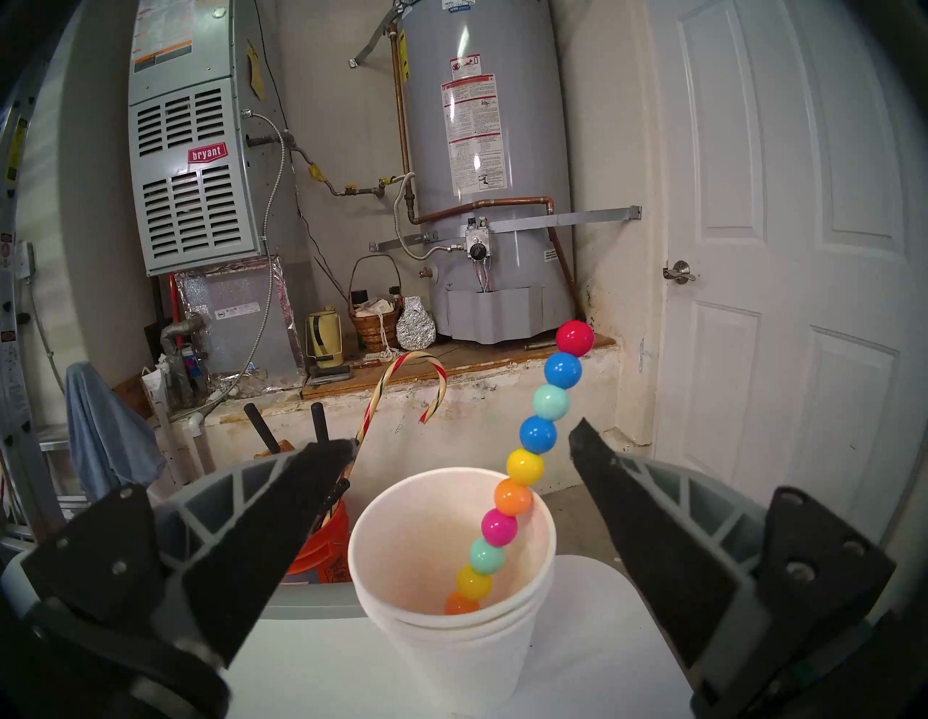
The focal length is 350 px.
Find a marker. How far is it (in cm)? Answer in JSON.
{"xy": [533, 466], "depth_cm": 16.2}
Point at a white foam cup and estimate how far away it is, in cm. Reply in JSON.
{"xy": [453, 627], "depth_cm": 11.1}
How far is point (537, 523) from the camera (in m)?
0.155
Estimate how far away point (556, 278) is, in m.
1.304
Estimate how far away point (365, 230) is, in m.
1.669
